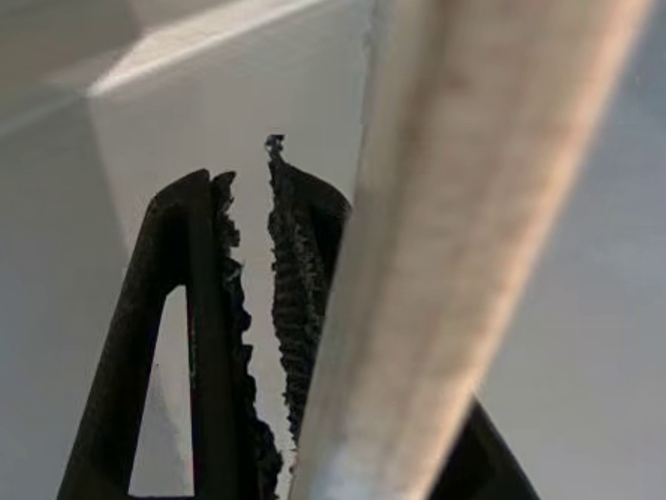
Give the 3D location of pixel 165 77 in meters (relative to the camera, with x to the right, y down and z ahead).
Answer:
(-0.059, -0.061, 0.331)

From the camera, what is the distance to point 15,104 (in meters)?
0.284

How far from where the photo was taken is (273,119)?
0.337 m

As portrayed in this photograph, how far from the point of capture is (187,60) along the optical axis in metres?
0.341

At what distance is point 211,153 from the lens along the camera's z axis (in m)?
0.313

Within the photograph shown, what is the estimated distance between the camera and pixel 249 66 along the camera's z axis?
1.152ft

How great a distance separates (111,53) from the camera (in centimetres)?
31.1

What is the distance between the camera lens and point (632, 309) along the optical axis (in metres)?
0.317

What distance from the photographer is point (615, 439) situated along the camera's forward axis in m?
0.274

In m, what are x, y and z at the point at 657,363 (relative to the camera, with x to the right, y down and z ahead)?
(0.092, 0.033, 0.302)

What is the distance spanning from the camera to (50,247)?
261 mm
